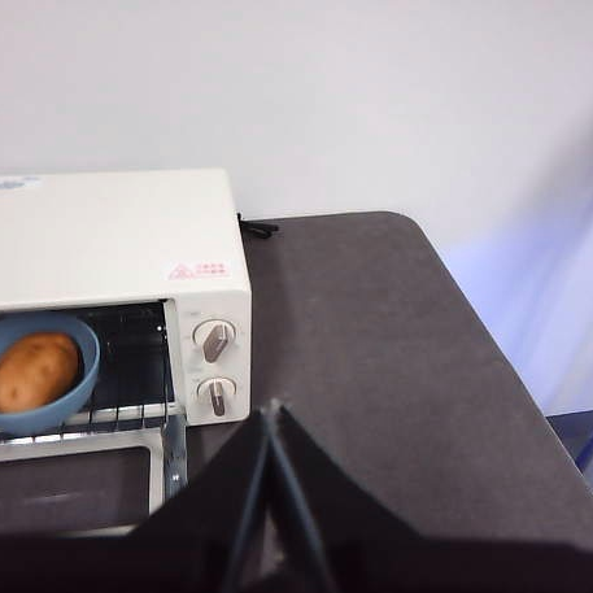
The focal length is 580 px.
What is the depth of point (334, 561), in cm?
7.1
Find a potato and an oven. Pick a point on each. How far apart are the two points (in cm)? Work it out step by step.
Potato: pixel (34, 373), depth ≈ 49.6 cm
Oven: pixel (135, 253), depth ≈ 50.7 cm
Difference across the image ≈ 13.1 cm
Depth difference = 50.7 − 49.6 = 1.1 cm
Total distance = √(difference across the image² + depth difference²) = √(13.1² + 1.1²) = 13.1 cm
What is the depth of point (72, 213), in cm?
54.8
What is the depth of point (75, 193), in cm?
57.4
